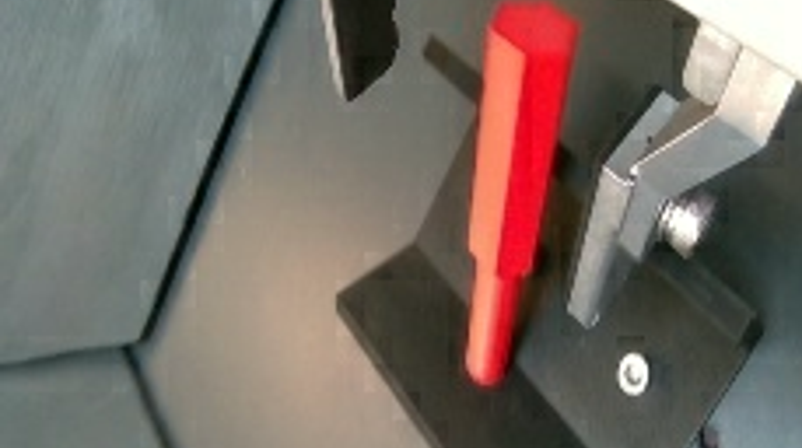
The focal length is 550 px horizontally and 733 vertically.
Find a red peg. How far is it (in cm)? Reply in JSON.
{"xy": [530, 43], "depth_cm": 12.7}
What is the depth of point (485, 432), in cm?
18.7
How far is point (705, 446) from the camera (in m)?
0.174
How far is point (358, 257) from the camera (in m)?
0.262
